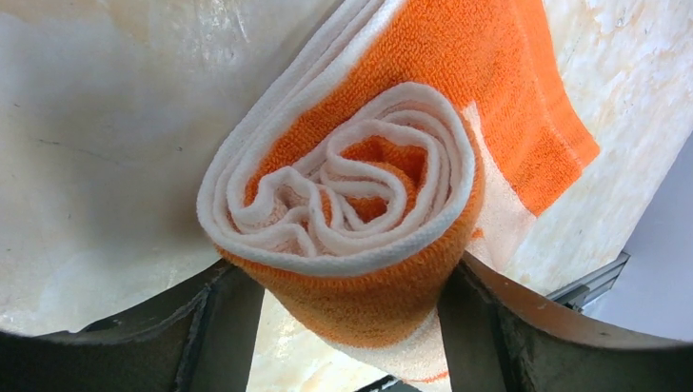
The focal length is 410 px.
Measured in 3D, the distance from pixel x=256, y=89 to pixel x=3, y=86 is 6.1 cm.
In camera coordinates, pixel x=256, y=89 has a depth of 12.6 cm.
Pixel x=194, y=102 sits 11.6 cm from the camera.
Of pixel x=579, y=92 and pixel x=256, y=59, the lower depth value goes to pixel x=256, y=59.
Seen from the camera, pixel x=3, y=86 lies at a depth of 8.8 cm.
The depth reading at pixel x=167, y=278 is 13.7 cm.
